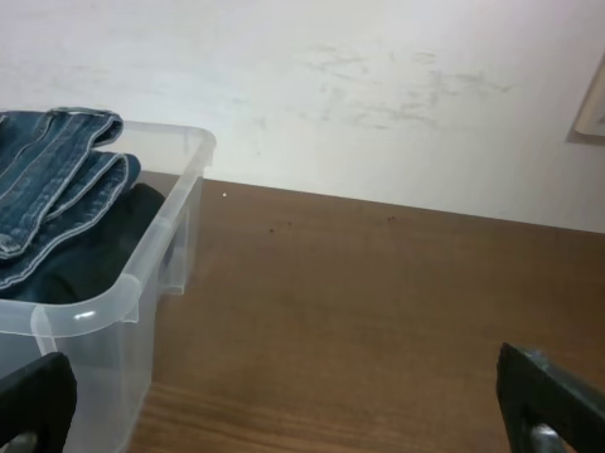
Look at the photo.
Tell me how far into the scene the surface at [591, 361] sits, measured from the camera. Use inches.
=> Somewhere near 15.3 inches.
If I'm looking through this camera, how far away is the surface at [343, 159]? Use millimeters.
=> I'd estimate 610 millimeters.
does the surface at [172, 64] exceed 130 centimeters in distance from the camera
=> no
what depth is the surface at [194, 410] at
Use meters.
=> Somewhere near 0.277 meters.
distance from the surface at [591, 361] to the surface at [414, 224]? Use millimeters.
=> I get 256 millimeters.
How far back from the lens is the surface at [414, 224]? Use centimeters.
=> Maybe 58.6 centimeters.
